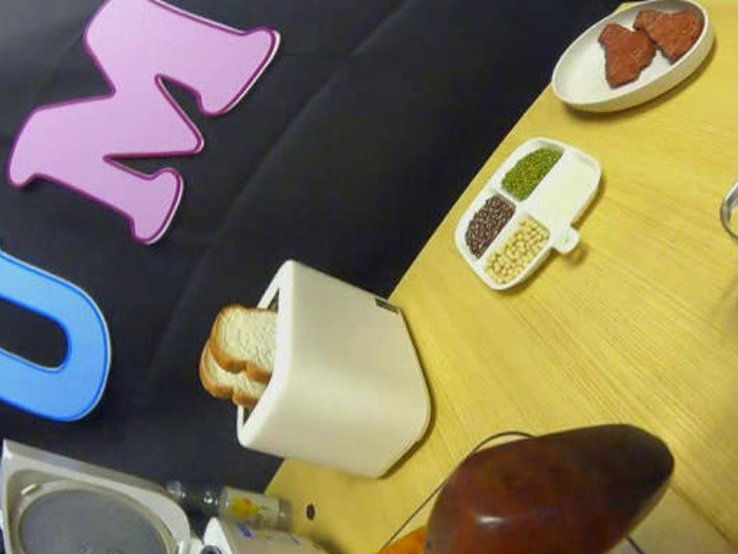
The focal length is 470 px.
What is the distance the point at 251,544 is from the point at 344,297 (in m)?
0.305

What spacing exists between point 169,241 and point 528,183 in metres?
0.493

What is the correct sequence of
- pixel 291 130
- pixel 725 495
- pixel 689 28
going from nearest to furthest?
pixel 725 495, pixel 689 28, pixel 291 130

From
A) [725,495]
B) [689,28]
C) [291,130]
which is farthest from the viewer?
[291,130]

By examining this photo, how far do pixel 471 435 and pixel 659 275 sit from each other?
0.212m

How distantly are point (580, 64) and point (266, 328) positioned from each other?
48.6 cm

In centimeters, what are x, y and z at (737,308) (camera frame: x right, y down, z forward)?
(21.3, 1.6, 20.8)

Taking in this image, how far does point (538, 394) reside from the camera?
320mm

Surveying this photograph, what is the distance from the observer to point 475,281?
463 millimetres

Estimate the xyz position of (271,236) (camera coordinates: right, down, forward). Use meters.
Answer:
(-0.144, -0.067, 0.664)

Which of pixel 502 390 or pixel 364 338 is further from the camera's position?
pixel 364 338

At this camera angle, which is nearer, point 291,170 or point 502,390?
point 502,390

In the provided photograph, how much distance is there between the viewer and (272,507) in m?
0.578

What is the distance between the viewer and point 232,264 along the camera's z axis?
666 mm

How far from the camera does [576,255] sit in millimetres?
353

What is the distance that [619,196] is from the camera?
0.338 m

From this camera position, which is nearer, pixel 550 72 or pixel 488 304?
pixel 488 304

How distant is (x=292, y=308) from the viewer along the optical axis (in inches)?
16.80

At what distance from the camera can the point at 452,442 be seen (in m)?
0.378

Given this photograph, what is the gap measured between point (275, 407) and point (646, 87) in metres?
0.451

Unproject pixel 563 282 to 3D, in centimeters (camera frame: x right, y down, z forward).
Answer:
(15.6, 0.3, 35.2)

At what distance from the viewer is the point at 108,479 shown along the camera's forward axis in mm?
372

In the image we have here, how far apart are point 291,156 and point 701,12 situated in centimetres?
54.4
